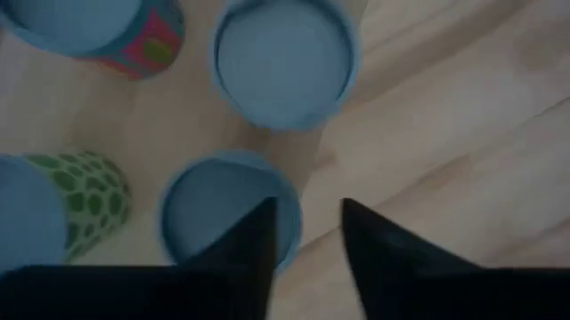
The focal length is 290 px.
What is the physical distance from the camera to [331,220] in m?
0.341

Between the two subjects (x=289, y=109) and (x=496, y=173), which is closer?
(x=289, y=109)

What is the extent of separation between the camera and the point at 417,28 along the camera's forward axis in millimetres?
322

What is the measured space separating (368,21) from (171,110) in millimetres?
248

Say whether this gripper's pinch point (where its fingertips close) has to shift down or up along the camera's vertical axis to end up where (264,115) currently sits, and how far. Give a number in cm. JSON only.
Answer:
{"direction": "up", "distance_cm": 3.9}

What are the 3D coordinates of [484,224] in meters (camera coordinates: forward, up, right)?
(0.353, -0.077, 0.244)

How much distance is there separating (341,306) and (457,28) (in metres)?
0.356

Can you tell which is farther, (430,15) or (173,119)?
(430,15)

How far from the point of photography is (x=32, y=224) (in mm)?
127

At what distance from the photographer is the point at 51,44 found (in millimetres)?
113

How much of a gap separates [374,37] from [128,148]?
275 millimetres

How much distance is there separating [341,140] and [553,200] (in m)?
0.280

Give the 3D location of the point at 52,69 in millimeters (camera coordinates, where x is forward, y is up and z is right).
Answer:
(168, 55, -138)

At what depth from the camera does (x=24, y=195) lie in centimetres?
12.7

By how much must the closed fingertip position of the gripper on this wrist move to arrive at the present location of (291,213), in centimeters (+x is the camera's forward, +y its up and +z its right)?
(1.8, -0.4, -0.8)

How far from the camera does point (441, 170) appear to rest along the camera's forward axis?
0.342m

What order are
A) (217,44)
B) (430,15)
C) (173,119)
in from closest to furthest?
(217,44)
(173,119)
(430,15)

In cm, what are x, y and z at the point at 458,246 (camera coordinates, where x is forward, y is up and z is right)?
(35.5, -10.5, 21.2)

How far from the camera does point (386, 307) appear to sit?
70mm

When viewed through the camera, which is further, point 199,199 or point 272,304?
point 272,304

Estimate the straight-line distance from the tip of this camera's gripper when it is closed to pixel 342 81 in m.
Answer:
0.058

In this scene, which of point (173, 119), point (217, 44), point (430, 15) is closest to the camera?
point (217, 44)

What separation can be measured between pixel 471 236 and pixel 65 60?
0.432m

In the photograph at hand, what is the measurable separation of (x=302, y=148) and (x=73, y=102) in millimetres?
141

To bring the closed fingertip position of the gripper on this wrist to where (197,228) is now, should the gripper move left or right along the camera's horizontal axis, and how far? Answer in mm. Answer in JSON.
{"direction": "left", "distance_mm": 49}

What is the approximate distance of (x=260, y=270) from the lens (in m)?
0.072

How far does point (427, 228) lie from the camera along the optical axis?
0.349 m
